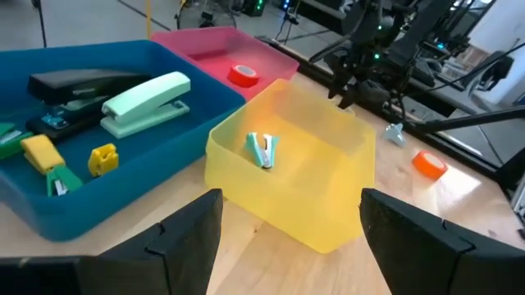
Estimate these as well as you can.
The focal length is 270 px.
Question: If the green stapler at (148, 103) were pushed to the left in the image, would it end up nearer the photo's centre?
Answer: no

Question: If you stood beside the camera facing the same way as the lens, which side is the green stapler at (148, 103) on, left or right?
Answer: left

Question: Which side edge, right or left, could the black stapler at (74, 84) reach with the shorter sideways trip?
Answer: left

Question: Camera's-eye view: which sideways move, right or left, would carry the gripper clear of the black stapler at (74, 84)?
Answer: right

